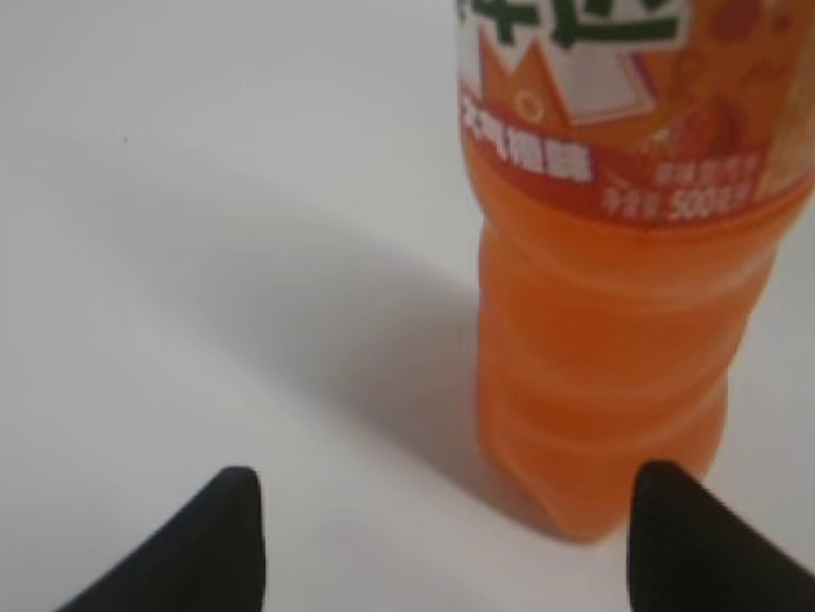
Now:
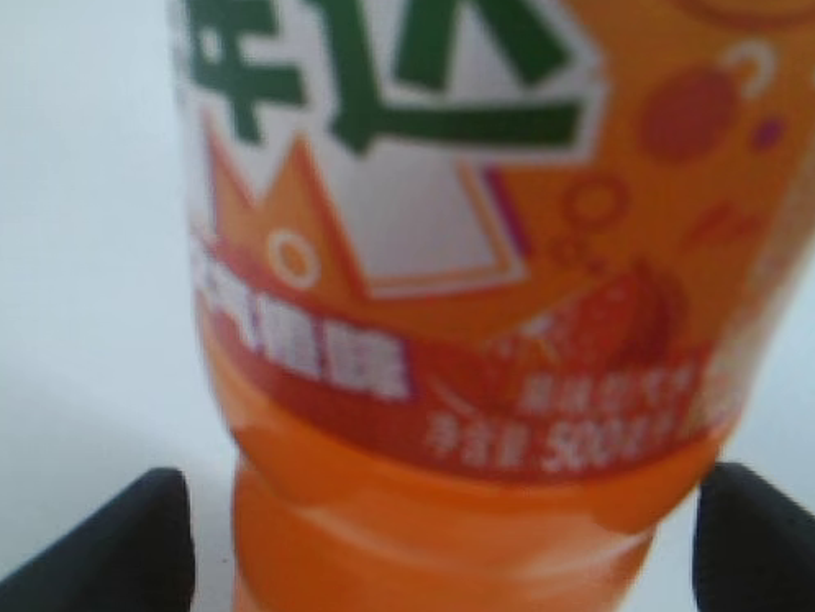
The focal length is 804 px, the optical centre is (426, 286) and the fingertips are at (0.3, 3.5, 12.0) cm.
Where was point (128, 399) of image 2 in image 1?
[387, 218]
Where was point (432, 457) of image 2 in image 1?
[606, 214]
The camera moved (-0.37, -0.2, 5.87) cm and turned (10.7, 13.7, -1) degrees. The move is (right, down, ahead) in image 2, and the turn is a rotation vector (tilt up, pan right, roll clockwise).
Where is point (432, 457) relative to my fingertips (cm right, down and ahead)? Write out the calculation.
Match in image 1: (606, 214)
Lens distortion: small
With the camera's turn undone = (606, 214) rotated by (-10.7, -13.7, 1) degrees = (410, 367)
Parallax in y = 367 - 457 = -90 px
Pixels from centre = 367 - 286 = 81 px
Depth = (focal length · move down - pixels from centre · move ahead) / parallax = (804 · (-0.2) - 81 · 5.87) / (-90) = (-160.8 - 475.47) / (-90) = -636.27 / (-90) = 7.1 cm
Right of the camera = (x - centre x) · depth / focal length = (432 - 426) · 7.1 / 804 = 0.1 cm
Down from the camera = (y - centre y) · depth / focal length = (457 - 286) · 7.1 / 804 = 1.5 cm
From the fingertips = (right, down, depth) - fingertips = (0.1, 1.5, 7.1) - (0.3, 3.5, 12.0) = (-0.2, -2.0, -4.9) cm
If I closed now, would that point be between the fingertips? no
